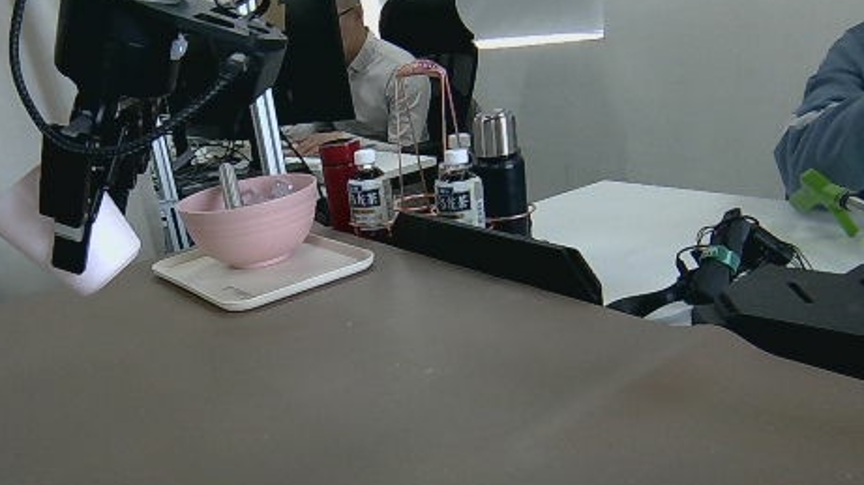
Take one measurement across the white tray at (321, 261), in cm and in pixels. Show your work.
Real size ≈ 25.9 cm
Edges: (179, 285), (372, 260)
Apparent size = √((372 − 179)² + (285 − 260)²) = 195 px
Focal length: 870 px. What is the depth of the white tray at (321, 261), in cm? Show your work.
Depth = focal length × real size / apparent size = 870 × 25.9 / 195 = 115.6 cm
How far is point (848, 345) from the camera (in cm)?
66.9
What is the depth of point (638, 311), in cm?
106.3
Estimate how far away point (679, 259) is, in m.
1.081
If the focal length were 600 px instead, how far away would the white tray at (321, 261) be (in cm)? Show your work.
Depth = focal length × real size / apparent size = 600 × 25.9 / 195 = 79.7 cm
